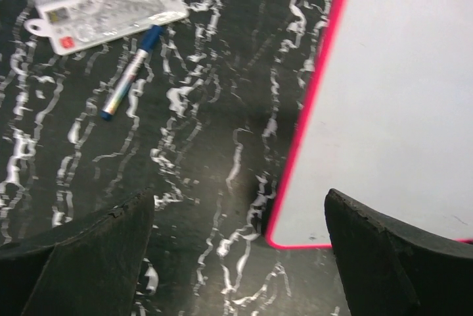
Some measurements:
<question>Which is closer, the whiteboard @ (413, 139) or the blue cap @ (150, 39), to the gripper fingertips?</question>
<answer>The whiteboard.</answer>
